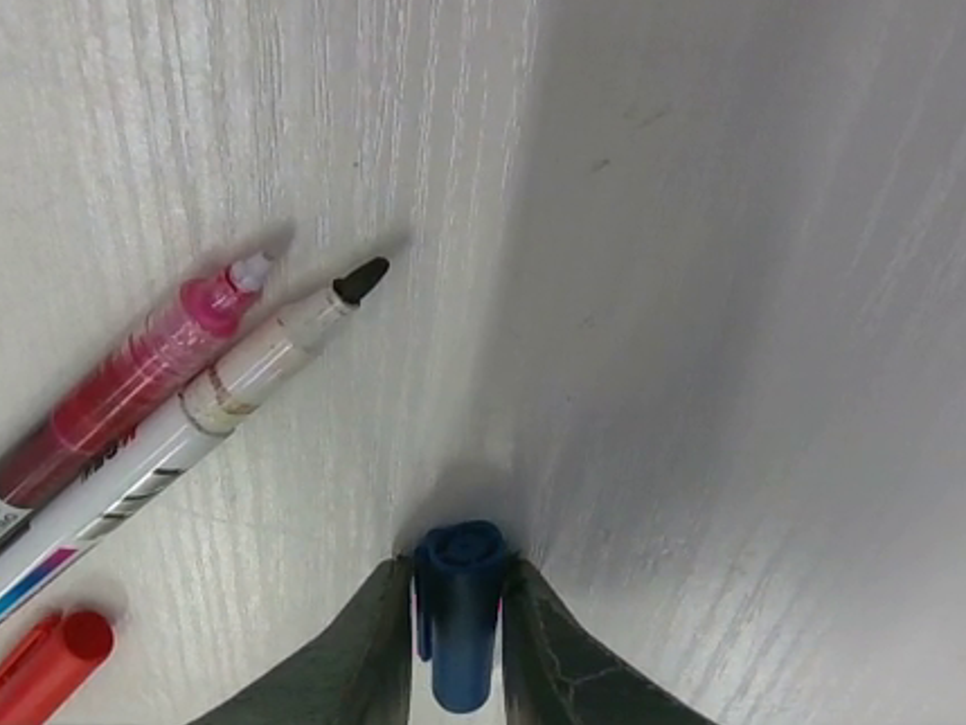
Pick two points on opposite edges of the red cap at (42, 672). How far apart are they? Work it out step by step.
Real size ~ 1.4 cm
Edges: (17, 647), (67, 696)
Size in pixels = sqrt((67 - 17)**2 + (696 - 647)**2) = 70 px
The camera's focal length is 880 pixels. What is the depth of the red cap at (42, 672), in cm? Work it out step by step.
Depth = focal length * real size / size in pixels = 880 * 1.4 / 70 = 17.6 cm
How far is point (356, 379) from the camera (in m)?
0.124
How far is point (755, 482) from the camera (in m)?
0.131
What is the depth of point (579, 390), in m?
0.123
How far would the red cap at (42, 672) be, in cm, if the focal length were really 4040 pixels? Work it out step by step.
Depth = focal length * real size / size in pixels = 4040 * 1.4 / 70 = 80.8 cm
